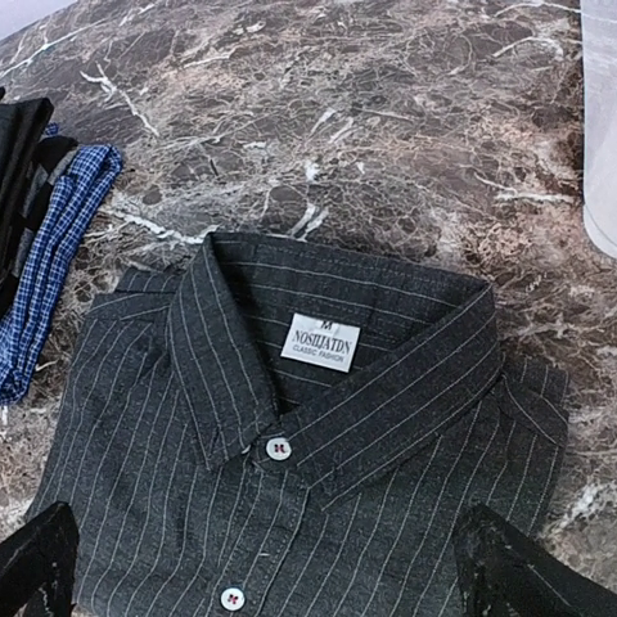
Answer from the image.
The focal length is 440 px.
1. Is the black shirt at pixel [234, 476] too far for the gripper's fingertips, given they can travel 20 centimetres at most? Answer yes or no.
No
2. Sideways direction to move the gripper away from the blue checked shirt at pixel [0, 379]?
Right
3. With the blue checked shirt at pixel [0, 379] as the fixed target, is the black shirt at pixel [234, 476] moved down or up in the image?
Up
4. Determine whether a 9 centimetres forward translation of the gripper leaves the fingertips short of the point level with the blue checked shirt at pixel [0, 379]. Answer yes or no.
Yes
